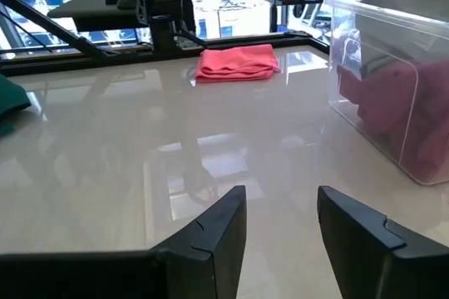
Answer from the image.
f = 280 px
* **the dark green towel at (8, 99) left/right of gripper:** Left.
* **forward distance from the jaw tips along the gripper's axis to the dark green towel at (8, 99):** 269 millimeters.
